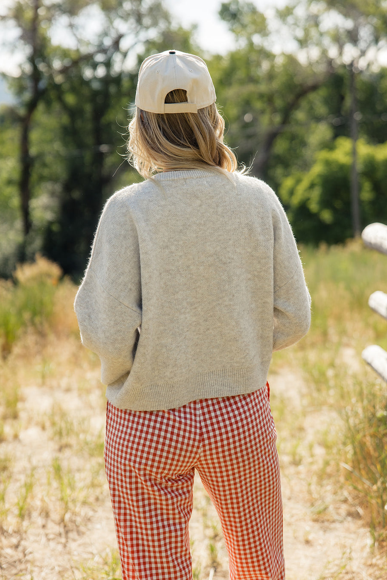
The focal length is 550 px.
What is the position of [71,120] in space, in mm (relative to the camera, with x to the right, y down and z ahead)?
(-4961, -6908, 22412)

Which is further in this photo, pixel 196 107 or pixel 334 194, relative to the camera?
pixel 334 194

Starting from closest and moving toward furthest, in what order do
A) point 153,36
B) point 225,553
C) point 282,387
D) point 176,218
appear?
1. point 176,218
2. point 225,553
3. point 282,387
4. point 153,36

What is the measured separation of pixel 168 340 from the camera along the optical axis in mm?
1507

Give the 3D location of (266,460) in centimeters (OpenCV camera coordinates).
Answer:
(22, 50, 163)

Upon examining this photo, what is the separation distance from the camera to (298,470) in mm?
3288

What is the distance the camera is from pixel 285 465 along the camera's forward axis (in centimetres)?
337

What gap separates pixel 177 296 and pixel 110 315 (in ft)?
0.61

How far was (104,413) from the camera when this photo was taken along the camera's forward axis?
422 cm

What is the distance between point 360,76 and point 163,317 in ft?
107

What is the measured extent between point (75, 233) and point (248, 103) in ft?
44.3

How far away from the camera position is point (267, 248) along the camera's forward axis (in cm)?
155

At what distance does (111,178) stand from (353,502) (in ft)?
69.8

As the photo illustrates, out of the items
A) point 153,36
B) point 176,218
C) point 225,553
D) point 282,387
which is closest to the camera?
point 176,218

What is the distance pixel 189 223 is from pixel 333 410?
299 centimetres

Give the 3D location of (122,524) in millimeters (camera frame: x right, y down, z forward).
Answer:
(-201, 669, 1576)

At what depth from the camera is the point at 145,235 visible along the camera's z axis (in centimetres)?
142

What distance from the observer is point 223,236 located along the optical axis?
1.48m

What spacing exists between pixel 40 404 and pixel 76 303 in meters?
3.26

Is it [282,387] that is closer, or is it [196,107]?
[196,107]

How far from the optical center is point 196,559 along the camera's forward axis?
8.36ft

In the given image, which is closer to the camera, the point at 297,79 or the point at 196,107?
the point at 196,107

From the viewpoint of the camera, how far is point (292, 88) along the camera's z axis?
91.4 feet
